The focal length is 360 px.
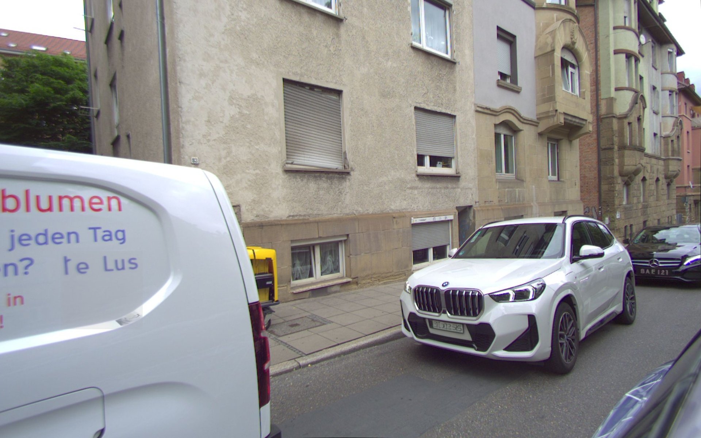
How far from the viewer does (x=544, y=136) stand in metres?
14.2

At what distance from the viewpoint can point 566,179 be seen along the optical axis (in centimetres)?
1574

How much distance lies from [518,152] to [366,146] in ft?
25.7

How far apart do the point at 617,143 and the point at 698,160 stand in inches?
1068

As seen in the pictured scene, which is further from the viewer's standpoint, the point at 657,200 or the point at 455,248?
the point at 657,200

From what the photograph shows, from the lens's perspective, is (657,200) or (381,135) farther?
(657,200)

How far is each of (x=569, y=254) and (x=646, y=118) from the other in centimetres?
2359

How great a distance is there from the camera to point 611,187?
1997 cm

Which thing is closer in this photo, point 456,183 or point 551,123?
point 456,183

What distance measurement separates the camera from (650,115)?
2479 centimetres

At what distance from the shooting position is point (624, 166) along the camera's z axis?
20186 millimetres

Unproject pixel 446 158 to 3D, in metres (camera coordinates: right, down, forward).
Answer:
(3.01, -1.63, 10.83)

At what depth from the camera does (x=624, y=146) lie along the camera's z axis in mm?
20080

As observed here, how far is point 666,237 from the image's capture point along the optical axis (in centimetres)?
1013

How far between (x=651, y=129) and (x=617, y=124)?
7.80 meters

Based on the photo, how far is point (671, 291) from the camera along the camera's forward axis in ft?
25.1

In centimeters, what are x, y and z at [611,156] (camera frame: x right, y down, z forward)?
(1459, -310, 1994)

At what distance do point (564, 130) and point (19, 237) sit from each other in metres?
18.0

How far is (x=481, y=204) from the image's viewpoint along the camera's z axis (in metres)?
11.2

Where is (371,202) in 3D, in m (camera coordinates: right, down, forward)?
(0.58, -0.27, 8.32)

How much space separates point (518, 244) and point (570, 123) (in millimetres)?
11770

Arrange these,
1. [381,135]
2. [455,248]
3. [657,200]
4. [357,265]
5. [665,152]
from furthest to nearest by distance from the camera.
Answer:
[665,152] > [657,200] > [381,135] > [357,265] > [455,248]

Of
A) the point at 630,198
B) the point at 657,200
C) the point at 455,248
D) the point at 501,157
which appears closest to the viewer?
the point at 455,248
